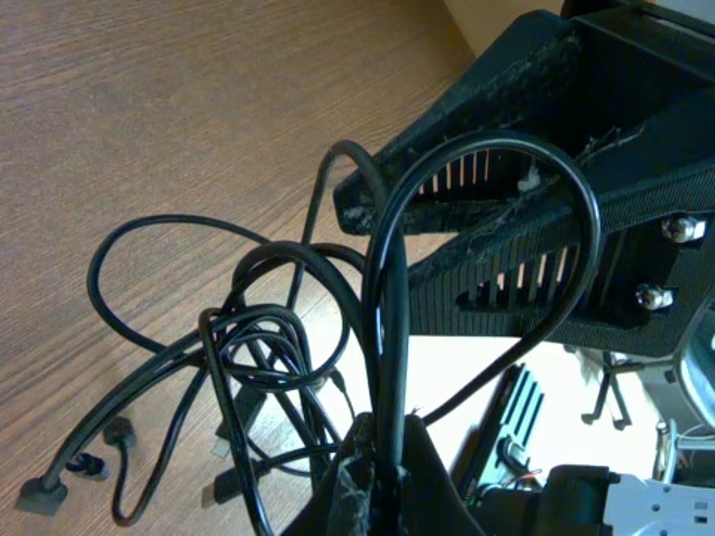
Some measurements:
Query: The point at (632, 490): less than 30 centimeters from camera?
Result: no
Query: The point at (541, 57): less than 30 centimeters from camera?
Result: yes
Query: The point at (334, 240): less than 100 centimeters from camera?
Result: yes
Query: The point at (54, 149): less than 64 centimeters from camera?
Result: yes
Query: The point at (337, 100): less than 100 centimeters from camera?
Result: yes
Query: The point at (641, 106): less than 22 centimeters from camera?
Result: yes
